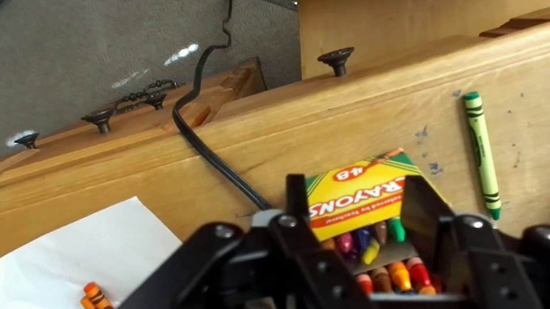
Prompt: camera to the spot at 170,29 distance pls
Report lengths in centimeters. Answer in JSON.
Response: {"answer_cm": 98.7}

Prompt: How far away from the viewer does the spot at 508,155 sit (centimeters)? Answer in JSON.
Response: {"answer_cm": 27.4}

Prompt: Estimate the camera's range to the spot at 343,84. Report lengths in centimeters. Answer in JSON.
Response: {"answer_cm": 27.8}

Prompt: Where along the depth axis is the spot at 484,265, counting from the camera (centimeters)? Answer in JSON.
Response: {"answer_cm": 9.7}

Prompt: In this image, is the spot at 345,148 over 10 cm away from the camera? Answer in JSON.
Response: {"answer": true}

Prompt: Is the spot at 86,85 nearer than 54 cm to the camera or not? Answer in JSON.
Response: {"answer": false}

